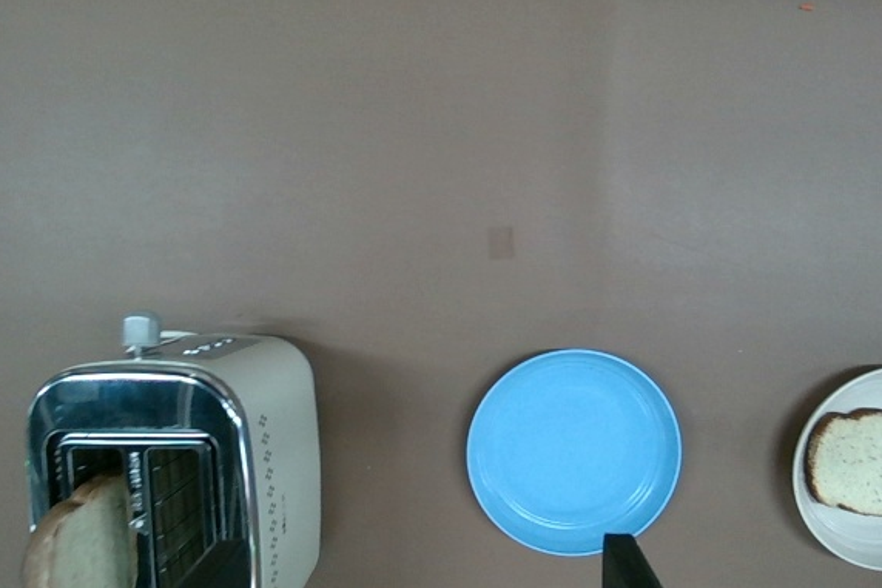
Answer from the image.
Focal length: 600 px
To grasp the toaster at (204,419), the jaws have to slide left.
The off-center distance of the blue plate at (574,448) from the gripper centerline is eleven centimetres right.
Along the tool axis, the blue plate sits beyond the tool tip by forty centimetres.
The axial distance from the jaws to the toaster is twenty-three centimetres.
